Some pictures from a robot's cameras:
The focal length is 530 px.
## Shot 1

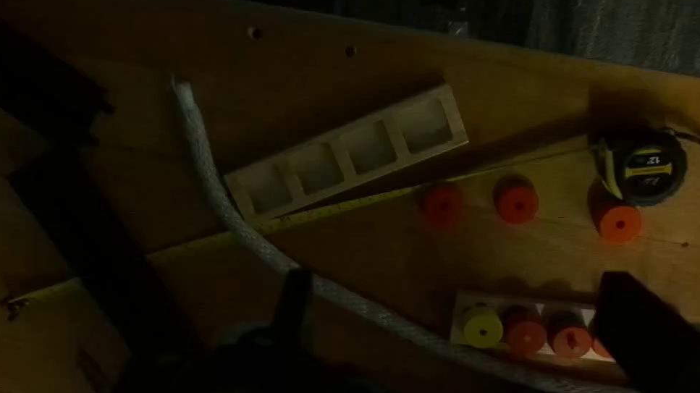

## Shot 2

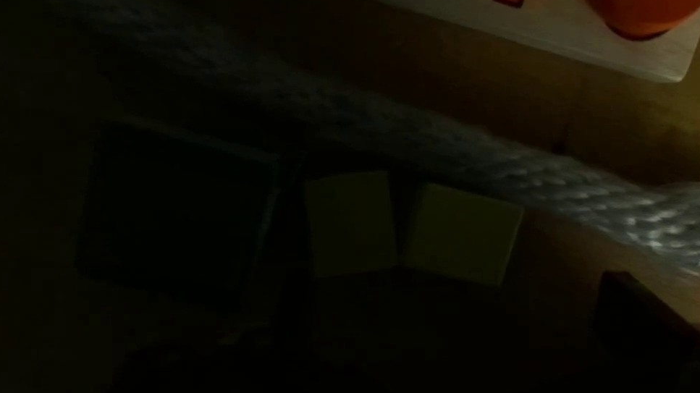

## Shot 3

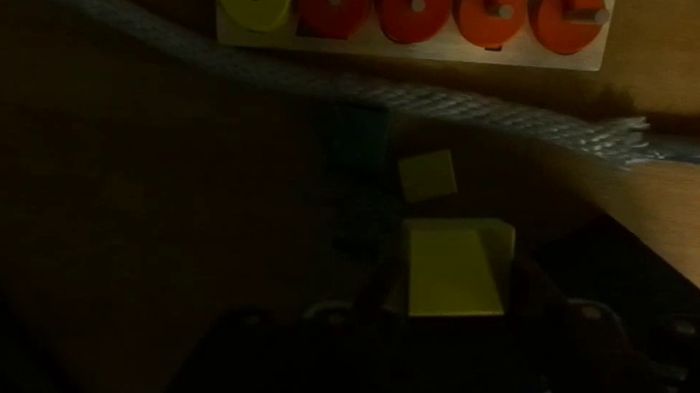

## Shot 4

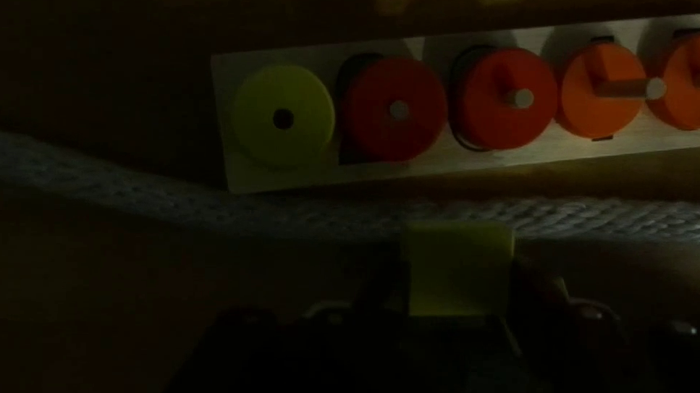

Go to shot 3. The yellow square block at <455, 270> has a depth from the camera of one hundred fifty-eight millimetres.
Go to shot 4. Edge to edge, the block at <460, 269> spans thirty millimetres.
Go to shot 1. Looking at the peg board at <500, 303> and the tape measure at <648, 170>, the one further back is the peg board.
